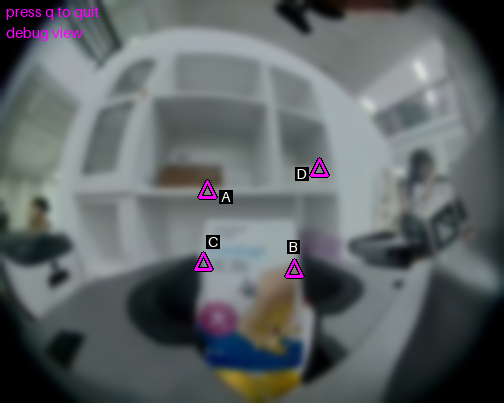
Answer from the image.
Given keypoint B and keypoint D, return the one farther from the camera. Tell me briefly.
Farther: keypoint D
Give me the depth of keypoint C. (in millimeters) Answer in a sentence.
It's about 79 mm away.
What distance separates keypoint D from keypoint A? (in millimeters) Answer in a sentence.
My estimate is 496 mm.
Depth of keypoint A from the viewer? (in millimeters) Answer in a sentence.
Keypoint A sits about 293 mm away.
